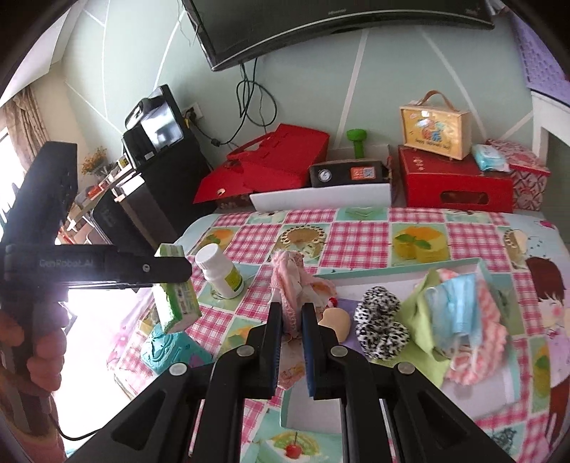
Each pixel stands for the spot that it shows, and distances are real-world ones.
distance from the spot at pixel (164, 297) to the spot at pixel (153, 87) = 128.2 centimetres
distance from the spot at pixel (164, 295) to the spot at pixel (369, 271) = 27.8 centimetres
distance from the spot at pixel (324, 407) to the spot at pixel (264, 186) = 57.3 centimetres
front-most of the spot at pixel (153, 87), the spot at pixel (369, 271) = the spot at pixel (369, 271)
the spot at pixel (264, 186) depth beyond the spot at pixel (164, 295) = 49.1 centimetres
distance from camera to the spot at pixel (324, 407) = 21.5 centimetres
